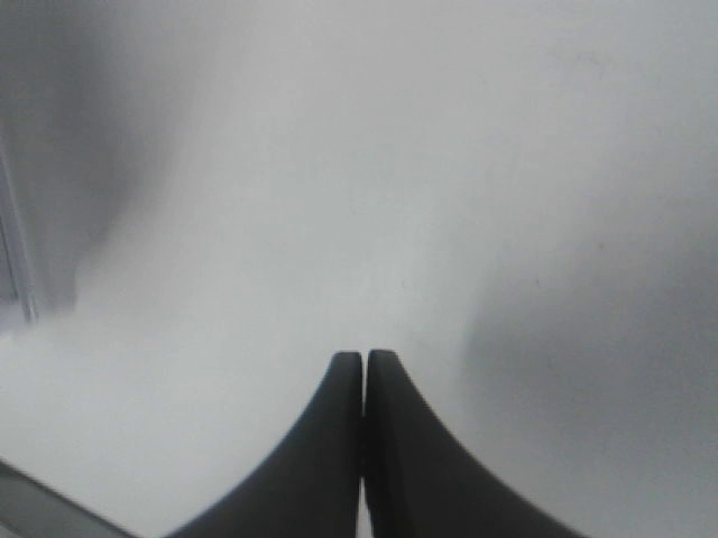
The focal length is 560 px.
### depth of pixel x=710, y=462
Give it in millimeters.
167 millimeters.

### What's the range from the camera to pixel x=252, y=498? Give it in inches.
2.6 inches.

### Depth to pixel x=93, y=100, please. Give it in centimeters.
23.6 centimeters.

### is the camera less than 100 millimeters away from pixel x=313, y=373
No.

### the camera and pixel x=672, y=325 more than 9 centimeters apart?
Yes.

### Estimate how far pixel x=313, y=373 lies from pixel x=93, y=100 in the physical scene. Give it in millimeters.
147 millimeters.

